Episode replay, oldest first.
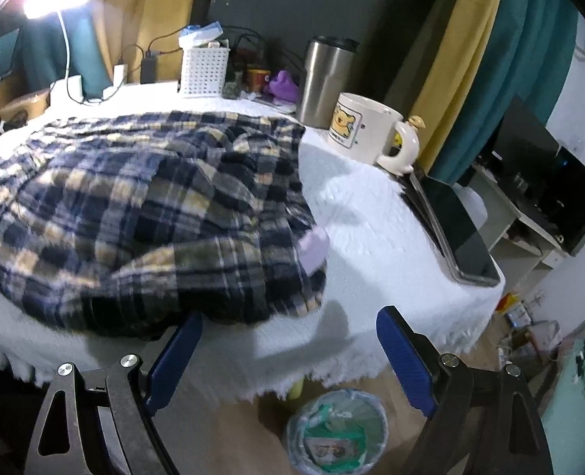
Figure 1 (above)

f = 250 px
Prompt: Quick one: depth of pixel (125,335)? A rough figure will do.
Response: 10 cm

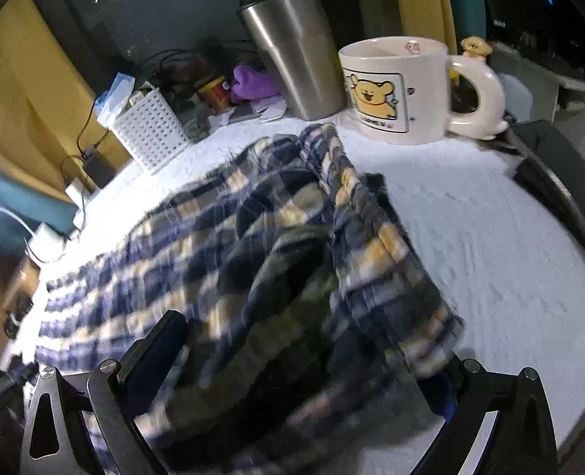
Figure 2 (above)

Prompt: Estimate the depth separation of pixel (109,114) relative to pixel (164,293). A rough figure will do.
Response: 11 cm

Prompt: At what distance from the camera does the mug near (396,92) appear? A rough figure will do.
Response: 15 cm

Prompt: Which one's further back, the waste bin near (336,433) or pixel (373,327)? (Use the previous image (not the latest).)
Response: the waste bin near (336,433)

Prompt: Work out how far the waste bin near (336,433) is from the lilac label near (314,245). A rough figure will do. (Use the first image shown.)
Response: 56 cm

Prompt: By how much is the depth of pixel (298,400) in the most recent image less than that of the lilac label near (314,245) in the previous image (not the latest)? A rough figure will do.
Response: 6 cm

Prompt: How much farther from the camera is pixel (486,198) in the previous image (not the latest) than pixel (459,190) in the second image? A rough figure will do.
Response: 58 cm

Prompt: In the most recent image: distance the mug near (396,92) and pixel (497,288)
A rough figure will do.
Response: 15 cm

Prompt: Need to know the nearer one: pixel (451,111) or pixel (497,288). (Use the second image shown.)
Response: pixel (497,288)

